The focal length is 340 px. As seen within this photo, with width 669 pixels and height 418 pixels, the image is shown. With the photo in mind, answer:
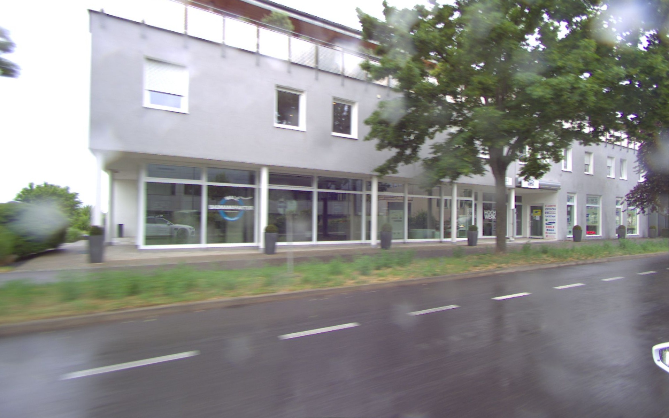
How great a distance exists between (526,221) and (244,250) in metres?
20.4

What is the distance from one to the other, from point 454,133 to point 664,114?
5195 mm

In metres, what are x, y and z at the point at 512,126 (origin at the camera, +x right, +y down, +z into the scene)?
(4.07, -1.91, 7.98)

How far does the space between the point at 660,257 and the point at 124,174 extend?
23.2m

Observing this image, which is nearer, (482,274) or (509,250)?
(482,274)

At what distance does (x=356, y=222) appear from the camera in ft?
56.0

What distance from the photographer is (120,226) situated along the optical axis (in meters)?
17.7

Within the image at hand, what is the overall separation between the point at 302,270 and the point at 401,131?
566cm

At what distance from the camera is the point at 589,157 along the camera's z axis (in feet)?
81.0

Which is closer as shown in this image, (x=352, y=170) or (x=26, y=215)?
(x=26, y=215)

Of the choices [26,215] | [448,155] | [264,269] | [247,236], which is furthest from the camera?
[247,236]

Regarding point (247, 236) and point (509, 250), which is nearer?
point (509, 250)

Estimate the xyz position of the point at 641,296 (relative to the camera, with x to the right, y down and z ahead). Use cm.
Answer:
(1778, 478, 2003)

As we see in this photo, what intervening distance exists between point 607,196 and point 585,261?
66.3 ft

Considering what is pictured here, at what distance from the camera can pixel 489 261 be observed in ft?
30.8

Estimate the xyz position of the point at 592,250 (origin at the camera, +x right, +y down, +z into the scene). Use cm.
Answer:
(869, 129, 1165)

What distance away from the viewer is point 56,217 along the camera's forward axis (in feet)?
37.1

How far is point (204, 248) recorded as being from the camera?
12.2 m

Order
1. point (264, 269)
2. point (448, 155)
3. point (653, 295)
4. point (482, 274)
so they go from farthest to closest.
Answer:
point (653, 295) → point (448, 155) → point (482, 274) → point (264, 269)

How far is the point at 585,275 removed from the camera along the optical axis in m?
7.87

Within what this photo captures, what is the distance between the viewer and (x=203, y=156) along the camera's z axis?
38.3 feet

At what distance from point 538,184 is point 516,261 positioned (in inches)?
573

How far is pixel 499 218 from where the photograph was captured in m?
11.2
